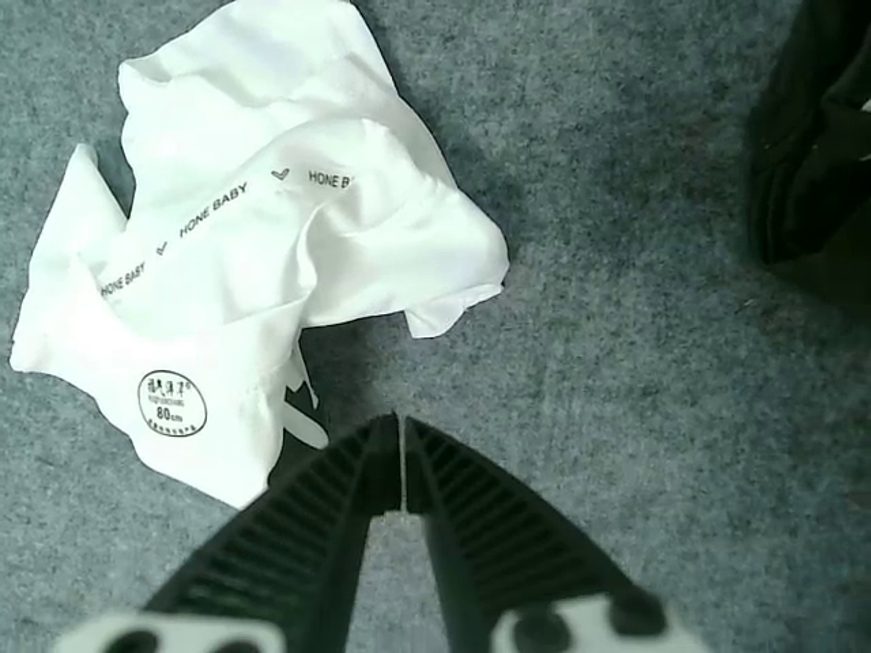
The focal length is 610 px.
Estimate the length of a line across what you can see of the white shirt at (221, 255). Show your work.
Physical size ≈ 16.5 cm
Edge pixels: (74, 384), (402, 98)
Size in the image = √((402 - 74)² + (384 - 98)²) = 435 px
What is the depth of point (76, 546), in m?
0.285
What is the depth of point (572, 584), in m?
0.084
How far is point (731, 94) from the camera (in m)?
0.229
